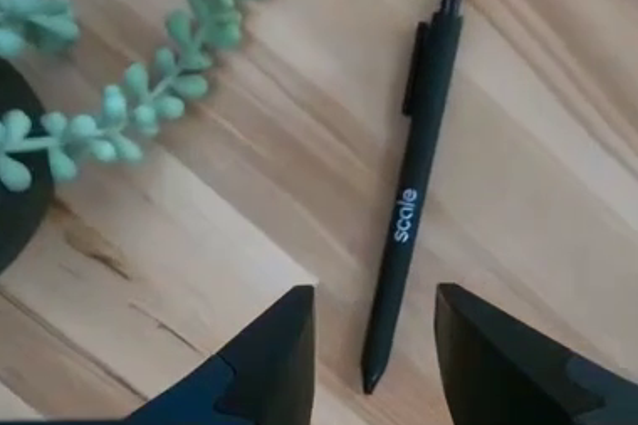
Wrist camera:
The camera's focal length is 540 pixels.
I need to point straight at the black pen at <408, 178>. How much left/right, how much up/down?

Right: 1.6 cm, up: 0.3 cm.

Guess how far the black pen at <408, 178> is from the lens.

18.2 cm.

